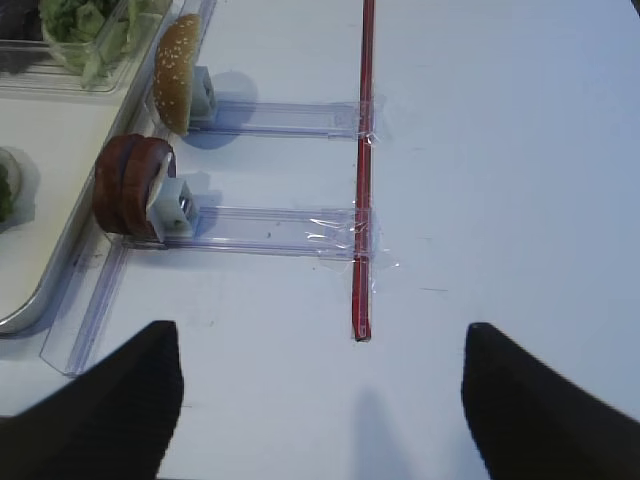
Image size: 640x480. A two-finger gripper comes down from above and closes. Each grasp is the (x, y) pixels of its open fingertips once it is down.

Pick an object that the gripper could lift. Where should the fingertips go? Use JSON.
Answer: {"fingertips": [[77, 218], [197, 171]]}

